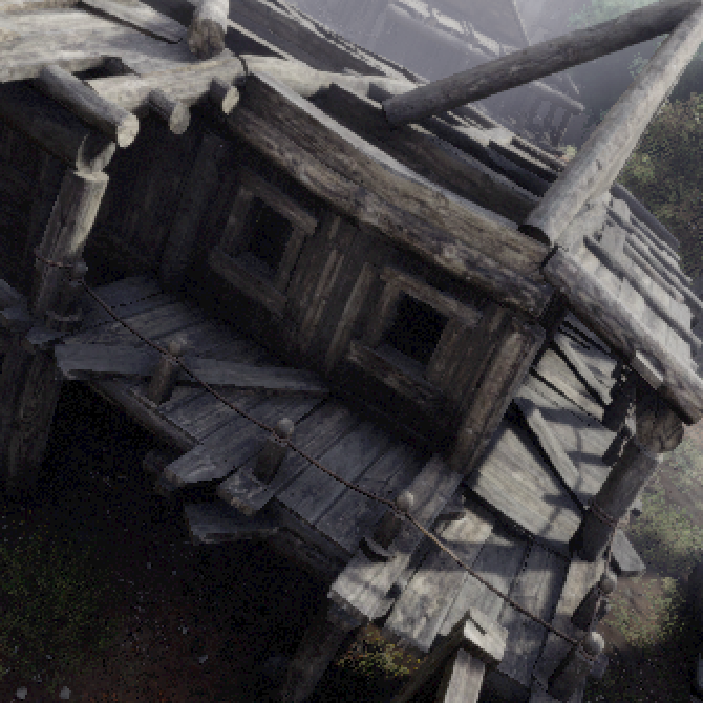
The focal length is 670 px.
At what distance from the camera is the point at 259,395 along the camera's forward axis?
851cm

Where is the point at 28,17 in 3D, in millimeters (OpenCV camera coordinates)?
(-3485, -3558, 7531)

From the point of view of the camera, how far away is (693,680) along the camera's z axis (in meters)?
11.8

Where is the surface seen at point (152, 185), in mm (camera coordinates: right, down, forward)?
(-2787, -2274, 9583)

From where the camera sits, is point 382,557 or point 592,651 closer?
point 592,651

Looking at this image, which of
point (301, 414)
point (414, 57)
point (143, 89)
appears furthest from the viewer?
point (414, 57)

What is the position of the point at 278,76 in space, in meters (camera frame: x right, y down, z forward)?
(-1.00, -3.69, 9.45)

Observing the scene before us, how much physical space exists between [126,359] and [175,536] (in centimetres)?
323

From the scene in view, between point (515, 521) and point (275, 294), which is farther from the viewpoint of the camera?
point (275, 294)

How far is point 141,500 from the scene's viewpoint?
32.7 feet

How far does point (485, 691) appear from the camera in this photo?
9.44 meters

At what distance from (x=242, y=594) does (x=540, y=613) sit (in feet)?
13.8

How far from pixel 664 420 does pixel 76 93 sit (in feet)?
23.9

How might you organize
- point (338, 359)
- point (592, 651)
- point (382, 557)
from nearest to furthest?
point (592, 651) < point (382, 557) < point (338, 359)

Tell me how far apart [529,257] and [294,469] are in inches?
143

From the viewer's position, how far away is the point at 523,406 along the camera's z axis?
36.5 feet

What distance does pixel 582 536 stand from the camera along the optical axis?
27.9 ft

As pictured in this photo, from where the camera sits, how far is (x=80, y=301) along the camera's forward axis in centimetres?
854

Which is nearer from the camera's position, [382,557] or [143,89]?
[382,557]

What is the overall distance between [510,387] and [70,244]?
17.6 ft

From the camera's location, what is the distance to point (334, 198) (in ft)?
27.8

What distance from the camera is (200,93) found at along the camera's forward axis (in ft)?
26.7

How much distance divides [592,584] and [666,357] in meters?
2.90
